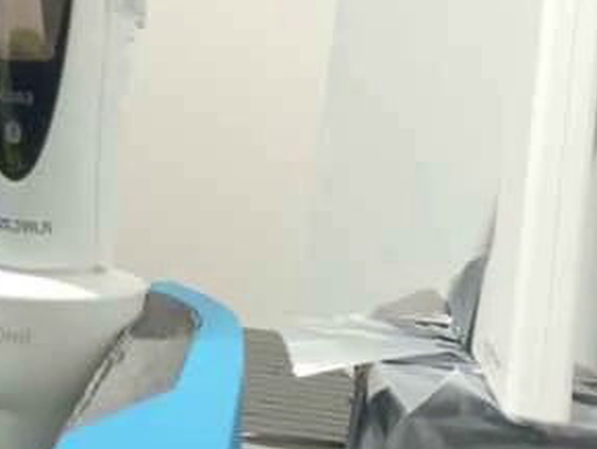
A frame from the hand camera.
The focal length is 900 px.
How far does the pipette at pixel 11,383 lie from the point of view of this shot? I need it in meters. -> 0.114 meters
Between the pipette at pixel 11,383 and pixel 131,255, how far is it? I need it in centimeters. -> 102.2 centimeters
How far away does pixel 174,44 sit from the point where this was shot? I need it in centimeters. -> 108.8 centimeters
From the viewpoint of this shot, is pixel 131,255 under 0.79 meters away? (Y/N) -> N
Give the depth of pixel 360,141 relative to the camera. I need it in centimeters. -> 54.8 centimeters
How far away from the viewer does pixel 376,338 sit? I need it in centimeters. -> 34.4 centimeters
